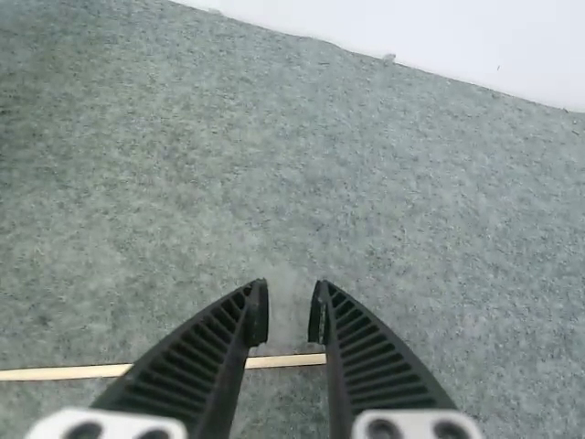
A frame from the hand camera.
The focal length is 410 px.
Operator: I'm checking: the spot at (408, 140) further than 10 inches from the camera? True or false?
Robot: true
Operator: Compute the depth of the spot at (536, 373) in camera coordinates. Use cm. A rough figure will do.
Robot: 25
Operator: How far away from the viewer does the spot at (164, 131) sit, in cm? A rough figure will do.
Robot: 30
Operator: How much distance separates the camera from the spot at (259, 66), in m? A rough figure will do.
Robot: 0.36
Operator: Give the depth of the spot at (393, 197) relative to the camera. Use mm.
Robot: 305
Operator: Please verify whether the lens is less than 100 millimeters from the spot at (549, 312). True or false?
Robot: false
